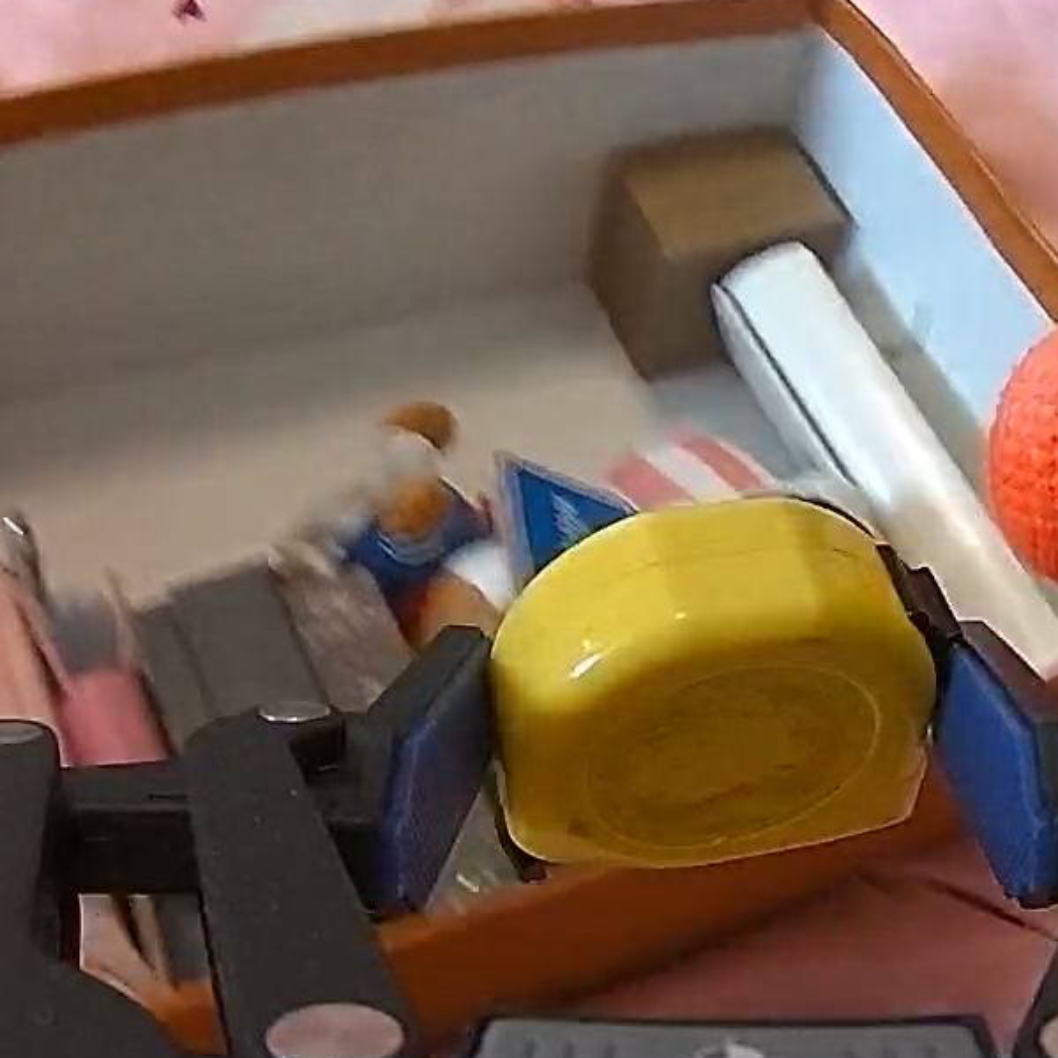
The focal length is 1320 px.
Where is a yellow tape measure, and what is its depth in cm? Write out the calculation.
Pixel: (710, 691)
Edge pixels: (494, 701), (932, 663)
Span in the image = sqrt((932 - 494)^2 + (701 - 663)^2) = 440 px
Actual span ≈ 4.5 cm
Distance from the camera = focal length * actual span / span in the image = 1320 * 4.5 / 440 = 13.5 cm
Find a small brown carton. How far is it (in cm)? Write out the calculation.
Pixel: (710, 232)
Edge pixels: (594, 293), (823, 179)
Span in the image = sqrt((823 - 594)^2 + (293 - 179)^2) = 256 px
Actual span ≈ 8.1 cm
Distance from the camera = focal length * actual span / span in the image = 1320 * 8.1 / 256 = 41.8 cm
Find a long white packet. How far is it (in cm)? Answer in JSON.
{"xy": [861, 398], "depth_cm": 35.7}
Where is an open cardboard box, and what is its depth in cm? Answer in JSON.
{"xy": [301, 82], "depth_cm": 32.0}
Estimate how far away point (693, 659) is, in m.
0.12
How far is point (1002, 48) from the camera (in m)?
0.43
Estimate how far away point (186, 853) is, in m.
0.09
